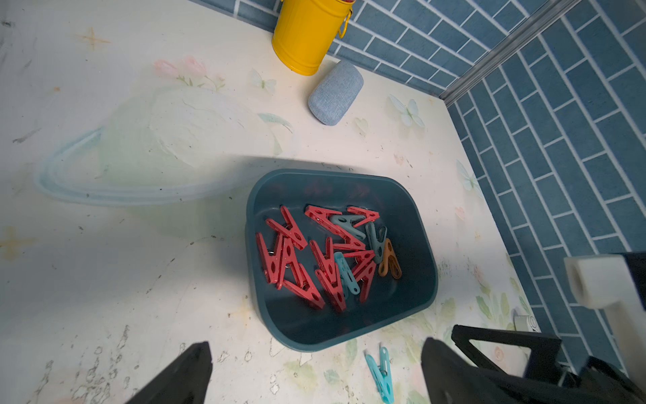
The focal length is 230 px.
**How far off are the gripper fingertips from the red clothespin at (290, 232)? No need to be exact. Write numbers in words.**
Nineteen centimetres

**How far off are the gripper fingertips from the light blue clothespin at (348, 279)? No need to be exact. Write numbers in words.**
Nineteen centimetres

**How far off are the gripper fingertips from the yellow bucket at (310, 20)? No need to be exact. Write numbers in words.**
Thirty-nine centimetres

